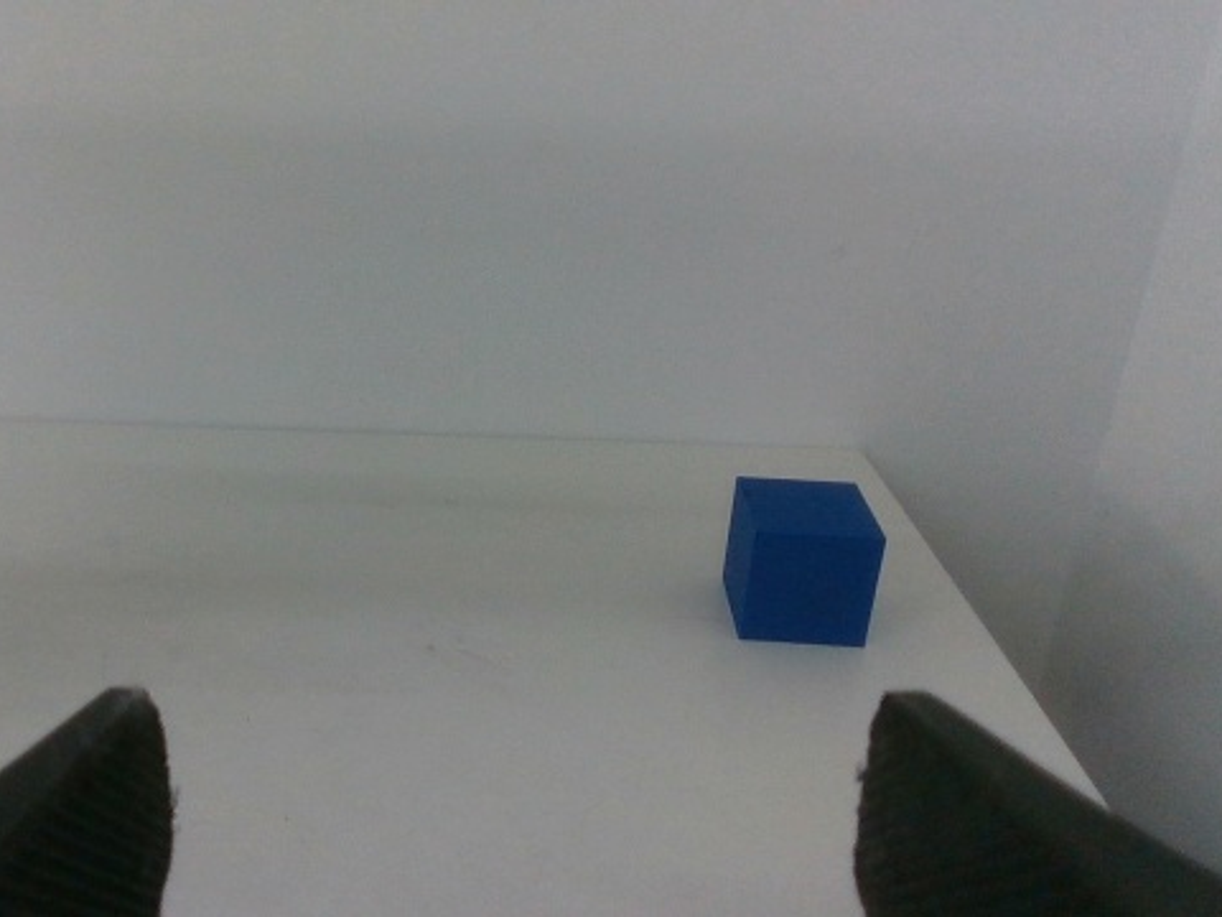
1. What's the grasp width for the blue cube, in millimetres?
62 mm
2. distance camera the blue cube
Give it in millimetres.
468 mm
